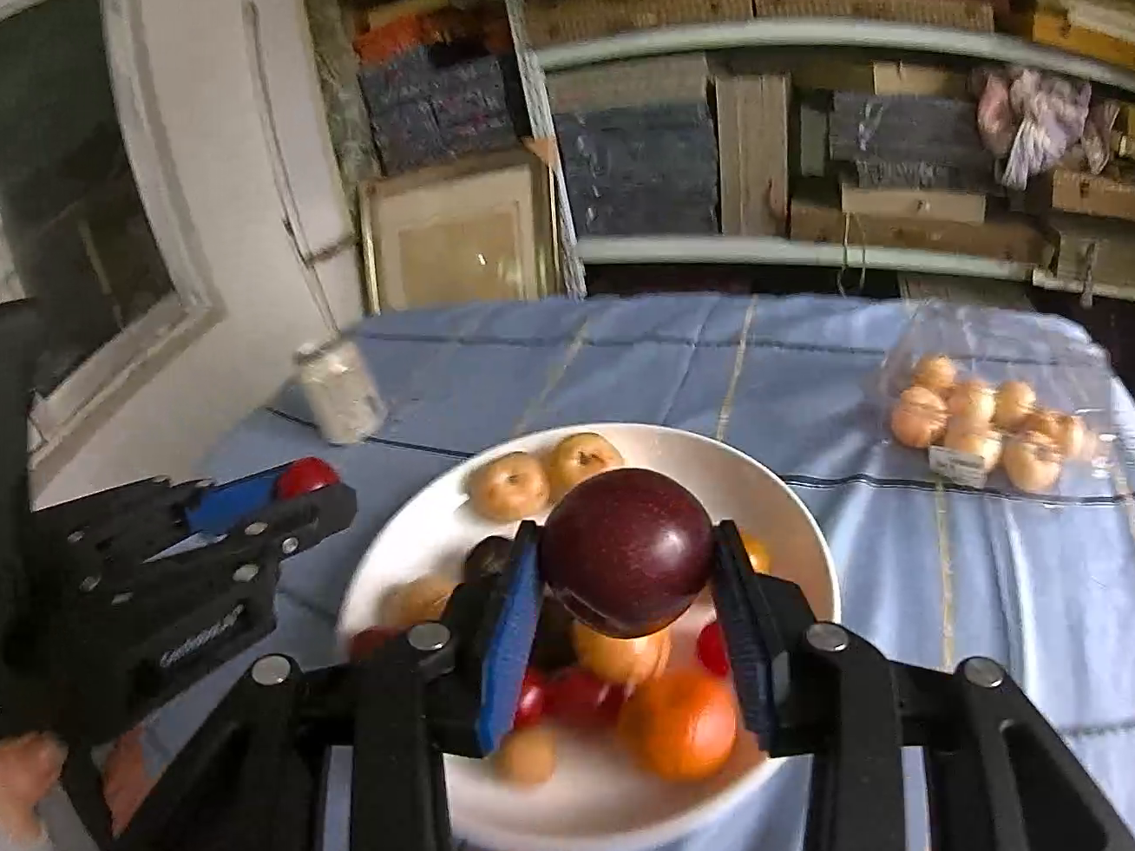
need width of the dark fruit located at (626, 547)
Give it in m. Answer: approximately 0.037 m
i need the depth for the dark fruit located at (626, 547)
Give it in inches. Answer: approximately 4.2 in
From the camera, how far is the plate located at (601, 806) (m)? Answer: approximately 0.177 m
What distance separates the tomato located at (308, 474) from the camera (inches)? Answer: approximately 7.0 in
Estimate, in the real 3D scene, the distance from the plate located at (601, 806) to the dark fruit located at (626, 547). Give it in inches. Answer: approximately 6.2 in
